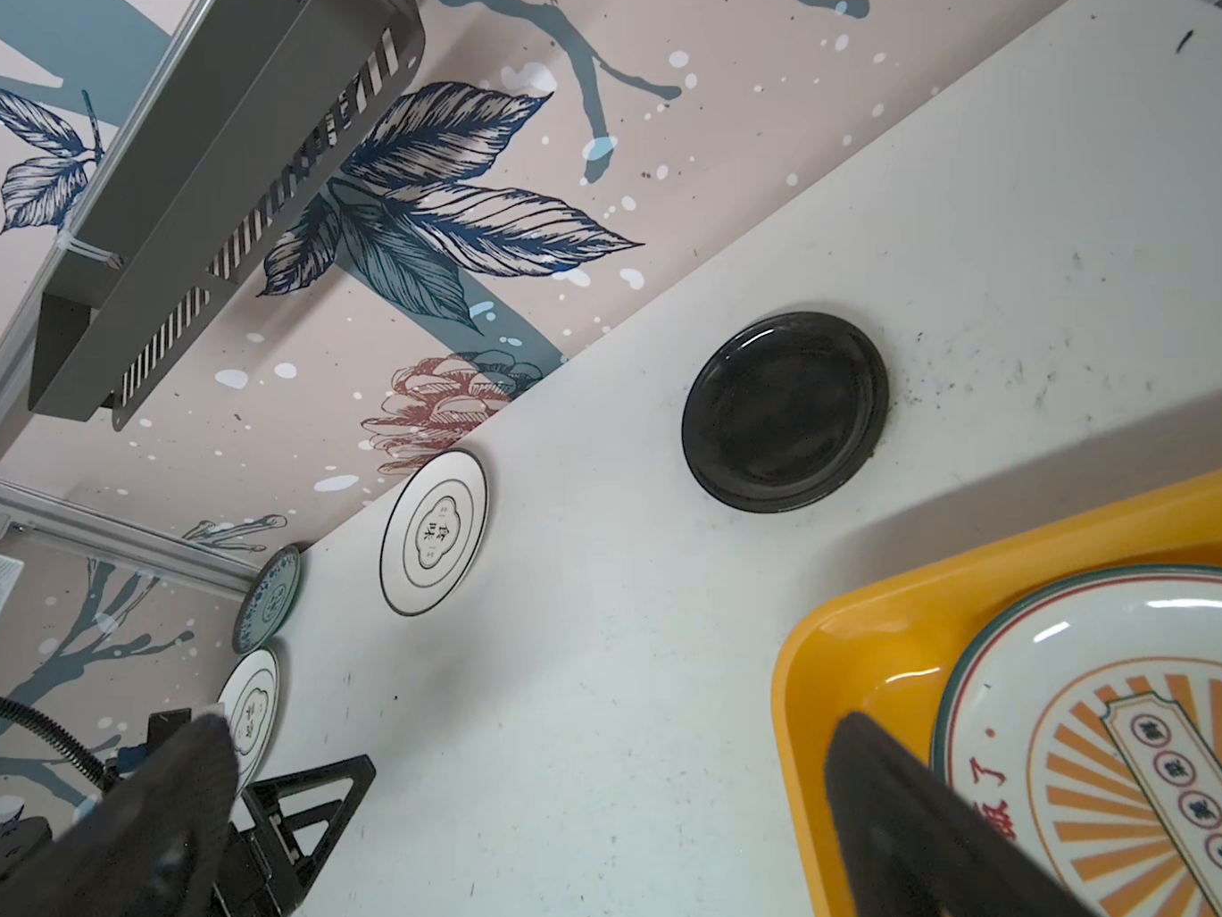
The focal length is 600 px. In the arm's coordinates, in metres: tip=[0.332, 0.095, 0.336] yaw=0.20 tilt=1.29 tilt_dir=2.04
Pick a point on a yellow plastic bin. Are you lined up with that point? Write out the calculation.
Yellow plastic bin: pixel (1209, 525)
Going straight down, the gripper lands at: (1010, 872)
Offset right in the picture ≈ 0.127 m
Offset up in the picture ≈ 0.096 m
Picture right, in the arm's axes = (cos(yaw), sin(yaw)) = (cos(0.20), sin(0.20)) = (0.980, 0.199)
Picture up, in the arm's axes = (-sin(yaw), cos(yaw)) = (-0.199, 0.980)
Move = offset right × picture right + offset up × picture up = 0.127 × (0.980, 0.199) + 0.096 × (-0.199, 0.980) = (0.105, 0.119) m
Goal = tip + move = (0.332, 0.095) + (0.105, 0.119) = (0.437, 0.214) m
Length of the move = √(0.105² + 0.119²) = 0.159 m
Lined up (within 0.02 m)? 0.159 ≥ 0.02, so no
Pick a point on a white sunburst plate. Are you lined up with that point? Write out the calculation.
White sunburst plate: pixel (1162, 729)
Going straight down, the gripper lands at: (1010, 872)
Offset right in the picture ≈ 0.078 m
Offset up in the picture ≈ 0.037 m
Picture right, in the arm's axes = (cos(yaw), sin(yaw)) = (cos(0.20), sin(0.20)) = (0.980, 0.199)
Picture up, in the arm's axes = (-sin(yaw), cos(yaw)) = (-0.199, 0.980)
Move = offset right × picture right + offset up × picture up = 0.078 × (0.980, 0.199) + 0.037 × (-0.199, 0.980) = (0.069, 0.052) m
Goal = tip + move = (0.332, 0.095) + (0.069, 0.052) = (0.401, 0.147) m
Length of the move = √(0.069² + 0.052²) = 0.086 m
Lined up (within 0.02 m)? 0.086 ≥ 0.02, so no
